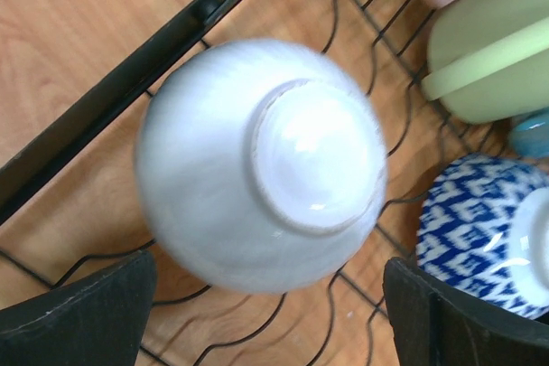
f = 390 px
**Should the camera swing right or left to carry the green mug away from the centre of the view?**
left

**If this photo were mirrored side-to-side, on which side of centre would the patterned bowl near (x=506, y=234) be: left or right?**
left

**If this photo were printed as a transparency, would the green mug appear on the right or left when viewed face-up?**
right

